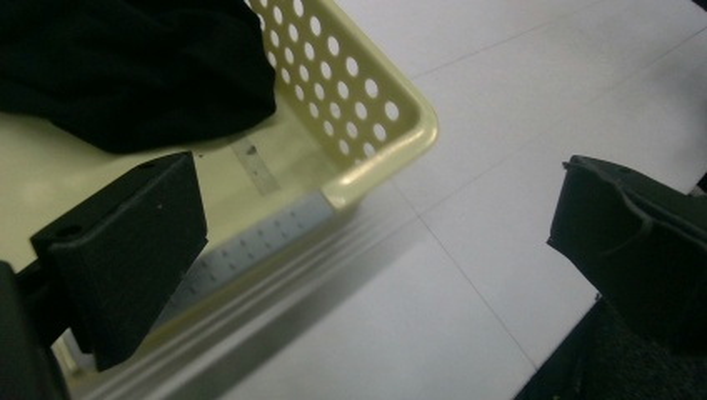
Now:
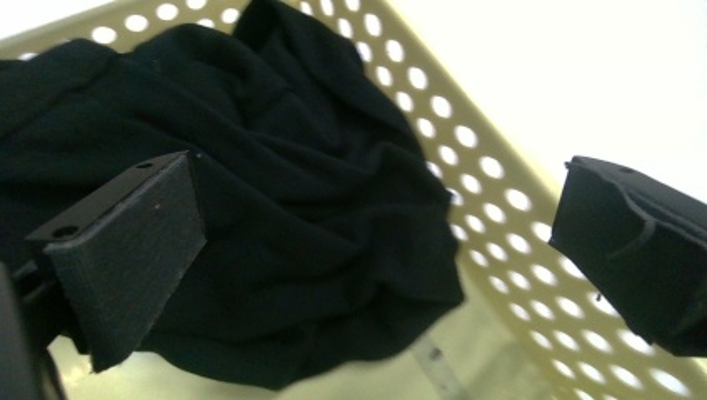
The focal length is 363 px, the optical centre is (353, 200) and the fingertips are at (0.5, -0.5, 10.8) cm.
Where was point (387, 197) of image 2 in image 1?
[202, 7]
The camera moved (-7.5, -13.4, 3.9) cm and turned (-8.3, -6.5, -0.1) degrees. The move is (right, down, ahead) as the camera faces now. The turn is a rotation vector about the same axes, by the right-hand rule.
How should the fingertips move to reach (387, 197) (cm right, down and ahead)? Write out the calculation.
Match in image 1: (202, 7)
Lens distortion: small
Without the rotation = (202, 7) rotated by (8.3, 6.5, 0.1) degrees = (237, -57)
Disparity in y = -57 - 197 = -254 px
Pixels from centre = -57 - 200 = -257 px
Depth = (focal length * move down - pixels from centre * move ahead) / disparity = (363 * (-13.4) - (-257) * 3.9) / (-254) = (-4864.2 - (-1002.3)) / (-254) = -3861.9 / (-254) = 15.2 cm
Right of the camera = (x - centre x) * depth / focal length = (387 - 353) * 15.2 / 363 = 1.4 cm
Down from the camera = (y - centre y) * depth / focal length = (197 - 200) * 15.2 / 363 = -0.1 cm
From the fingertips = (right, down, depth) - fingertips = (1.4, -0.1, 15.2) - (0.5, -0.5, 10.8) = (0.9, 0.4, 4.4) cm
Between the fingers? no
